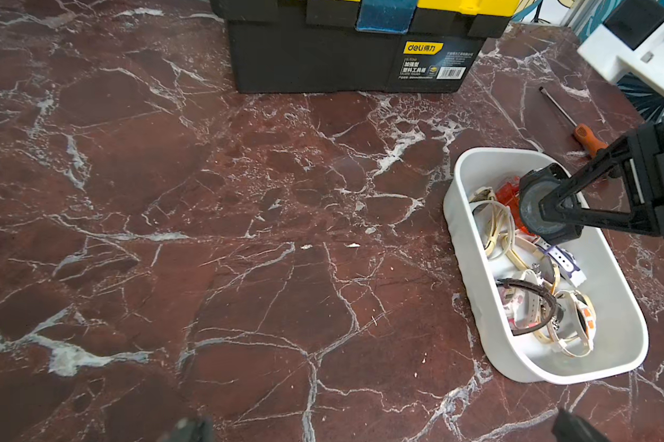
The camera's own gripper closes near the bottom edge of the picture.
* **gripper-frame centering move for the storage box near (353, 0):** 3.0 centimeters left / 12.1 centimeters up
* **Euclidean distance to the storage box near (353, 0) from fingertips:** 38.8 centimeters
